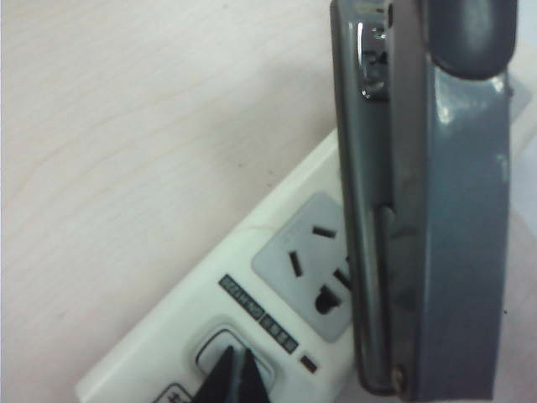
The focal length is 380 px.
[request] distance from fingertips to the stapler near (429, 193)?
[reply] approx. 0.060 metres
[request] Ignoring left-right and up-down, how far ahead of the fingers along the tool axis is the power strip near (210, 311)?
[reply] approx. 0.015 metres
